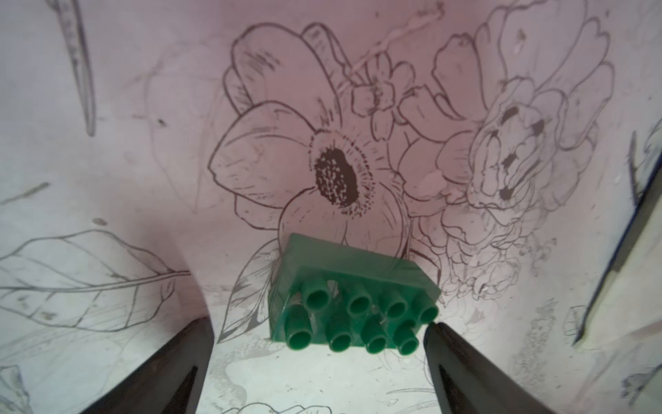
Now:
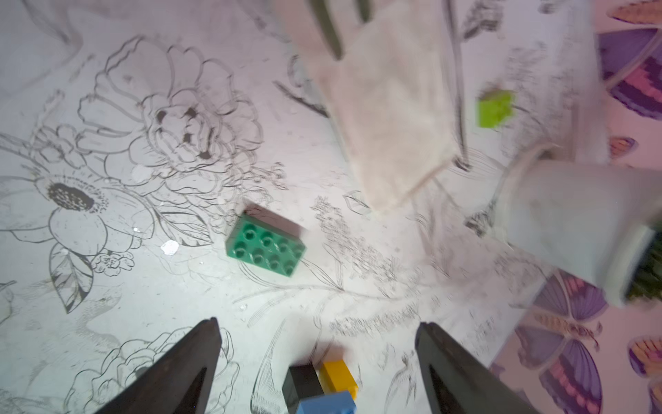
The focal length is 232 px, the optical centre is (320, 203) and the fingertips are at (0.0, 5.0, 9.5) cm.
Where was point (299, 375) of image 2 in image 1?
out of view
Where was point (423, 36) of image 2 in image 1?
out of view
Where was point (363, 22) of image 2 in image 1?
out of view
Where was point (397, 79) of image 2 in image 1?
out of view
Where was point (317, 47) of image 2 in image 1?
out of view
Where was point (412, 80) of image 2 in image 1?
out of view
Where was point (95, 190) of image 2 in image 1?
[370, 182]
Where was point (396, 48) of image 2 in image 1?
out of view
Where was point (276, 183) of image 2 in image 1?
[534, 263]
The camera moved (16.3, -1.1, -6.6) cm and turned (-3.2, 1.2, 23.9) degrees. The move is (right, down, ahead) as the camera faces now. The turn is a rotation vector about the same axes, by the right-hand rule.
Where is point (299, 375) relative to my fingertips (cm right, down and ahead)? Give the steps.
Match in image 1: out of view, so can't triangulate
Estimated depth ≈ 26.8 cm
Right of the camera ≈ -2.4 cm
Down from the camera ≈ 18.6 cm
From the fingertips = (right, down, depth) − fingertips = (-2.4, 18.6, 26.8) − (0.0, 5.0, 9.5) = (-2.4, 13.6, 17.3) cm
If I closed now, would that point be between the fingertips? no
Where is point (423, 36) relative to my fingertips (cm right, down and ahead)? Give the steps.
Match in image 1: out of view, so can't triangulate
Estimated depth ≈ 20.9 cm
Right of the camera ≈ 9.3 cm
Down from the camera ≈ -14.1 cm
From the fingertips = (right, down, depth) − fingertips = (9.3, -14.1, 20.9) − (0.0, 5.0, 9.5) = (9.3, -19.1, 11.4) cm
If I closed now, would that point be between the fingertips? no
